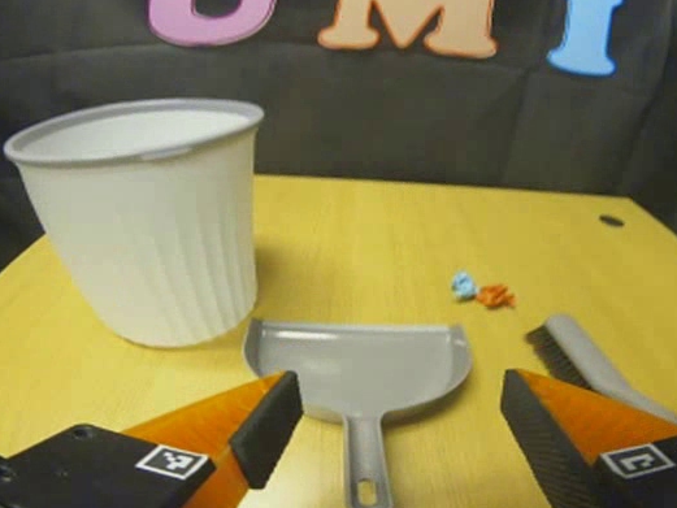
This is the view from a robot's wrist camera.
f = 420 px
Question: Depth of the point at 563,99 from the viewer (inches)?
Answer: 23.8 inches

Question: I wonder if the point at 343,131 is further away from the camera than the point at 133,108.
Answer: yes

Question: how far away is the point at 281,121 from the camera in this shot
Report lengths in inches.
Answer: 26.5 inches

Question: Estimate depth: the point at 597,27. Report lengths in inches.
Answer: 20.3 inches

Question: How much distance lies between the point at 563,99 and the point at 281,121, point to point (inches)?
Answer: 20.0 inches

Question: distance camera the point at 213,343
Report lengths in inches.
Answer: 13.5 inches

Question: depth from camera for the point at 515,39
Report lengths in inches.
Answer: 22.0 inches

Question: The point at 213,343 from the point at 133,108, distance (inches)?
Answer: 11.3 inches

